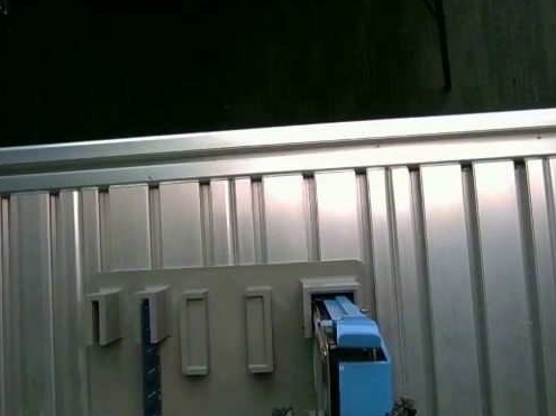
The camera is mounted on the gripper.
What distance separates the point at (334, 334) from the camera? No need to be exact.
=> 20 cm.
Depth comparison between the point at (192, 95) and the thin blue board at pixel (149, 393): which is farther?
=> The point at (192, 95).
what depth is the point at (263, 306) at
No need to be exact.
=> 31 cm.
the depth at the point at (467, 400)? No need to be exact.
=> 31 cm.
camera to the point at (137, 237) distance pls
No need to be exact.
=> 33 cm.
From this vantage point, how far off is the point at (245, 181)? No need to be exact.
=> 33 cm.
